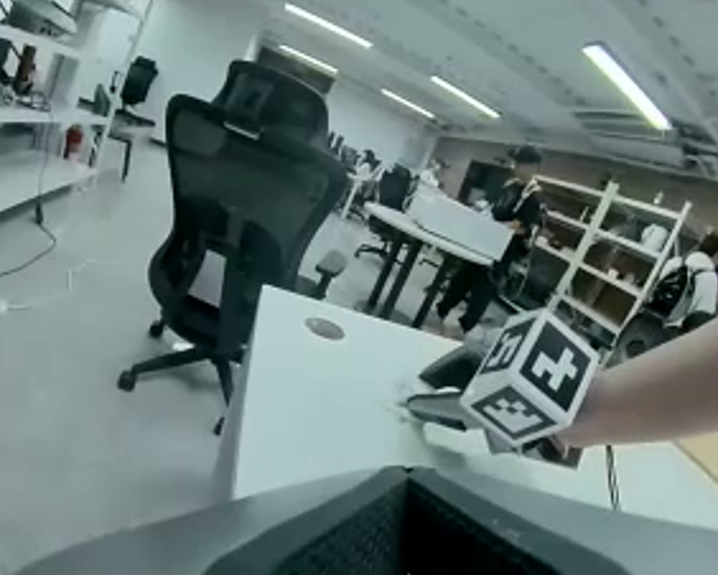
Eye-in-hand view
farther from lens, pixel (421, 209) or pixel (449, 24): pixel (449, 24)
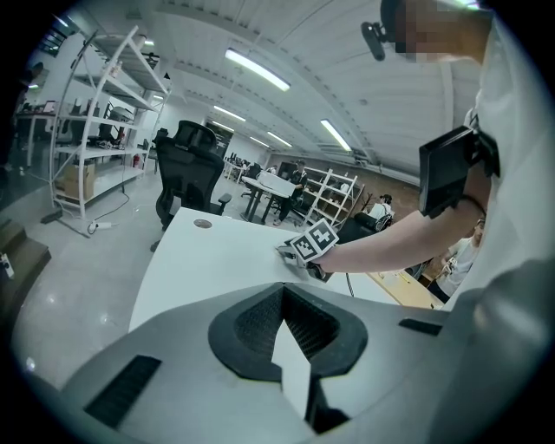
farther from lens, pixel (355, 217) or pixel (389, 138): pixel (389, 138)
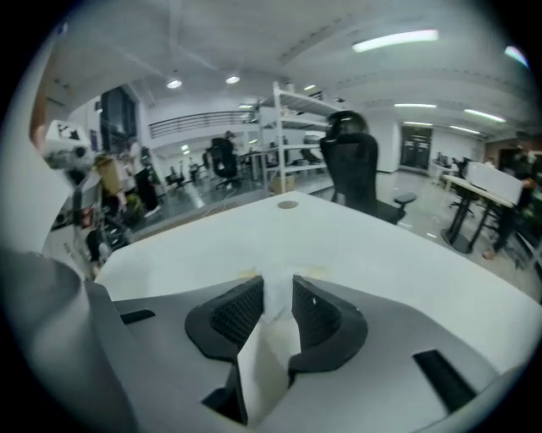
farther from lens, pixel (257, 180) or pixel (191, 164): pixel (191, 164)
